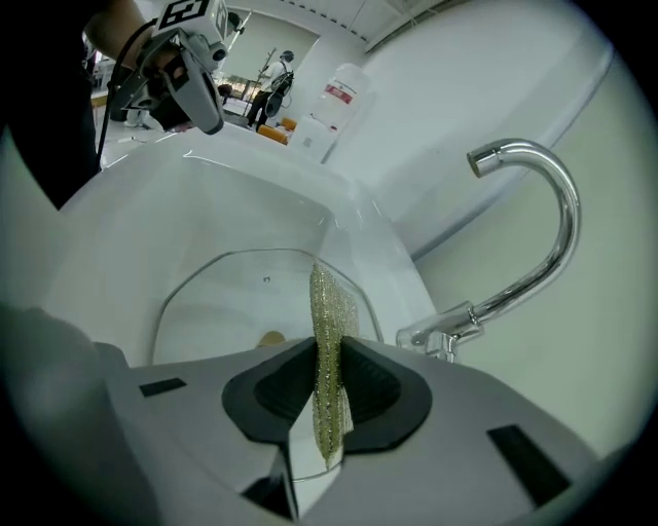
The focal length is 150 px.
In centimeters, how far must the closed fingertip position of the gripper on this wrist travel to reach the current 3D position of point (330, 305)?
2.2

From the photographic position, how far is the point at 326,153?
1.051m

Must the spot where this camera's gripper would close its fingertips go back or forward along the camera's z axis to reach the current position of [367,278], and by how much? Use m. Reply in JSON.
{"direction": "forward", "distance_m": 0.145}

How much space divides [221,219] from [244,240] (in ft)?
0.207

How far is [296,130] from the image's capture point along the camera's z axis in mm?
916

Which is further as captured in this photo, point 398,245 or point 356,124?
point 356,124

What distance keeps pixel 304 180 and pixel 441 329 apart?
0.425 metres

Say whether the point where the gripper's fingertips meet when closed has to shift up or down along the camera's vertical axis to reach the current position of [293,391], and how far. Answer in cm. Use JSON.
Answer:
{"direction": "down", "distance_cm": 2.2}

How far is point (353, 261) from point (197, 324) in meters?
0.271

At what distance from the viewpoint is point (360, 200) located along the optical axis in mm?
437

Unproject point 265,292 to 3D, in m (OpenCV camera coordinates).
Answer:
(-0.122, 0.059, 0.279)

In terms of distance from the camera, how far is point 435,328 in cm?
16.1

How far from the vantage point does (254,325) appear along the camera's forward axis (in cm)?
23.8

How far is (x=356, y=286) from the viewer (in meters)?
0.231

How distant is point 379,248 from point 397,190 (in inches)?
6.75

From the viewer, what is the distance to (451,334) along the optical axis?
0.461 ft

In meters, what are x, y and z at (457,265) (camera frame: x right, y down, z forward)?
(0.314, 0.011, 0.322)

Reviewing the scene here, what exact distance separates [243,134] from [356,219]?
1.251 ft

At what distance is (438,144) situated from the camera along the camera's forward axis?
0.911 feet

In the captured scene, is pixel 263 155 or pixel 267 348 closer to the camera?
pixel 267 348

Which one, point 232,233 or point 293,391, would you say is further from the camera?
point 232,233

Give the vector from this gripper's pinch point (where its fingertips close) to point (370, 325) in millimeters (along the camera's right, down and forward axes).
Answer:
(62, 34, 90)

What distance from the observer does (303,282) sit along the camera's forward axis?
1.081ft

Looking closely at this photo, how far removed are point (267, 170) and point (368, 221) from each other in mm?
276

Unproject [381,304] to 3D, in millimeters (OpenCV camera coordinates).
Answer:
(82, 69, 233)

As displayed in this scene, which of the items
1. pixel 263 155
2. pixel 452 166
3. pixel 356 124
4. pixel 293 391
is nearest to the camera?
pixel 293 391

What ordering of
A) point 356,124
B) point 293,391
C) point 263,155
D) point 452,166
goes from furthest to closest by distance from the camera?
1. point 356,124
2. point 263,155
3. point 452,166
4. point 293,391
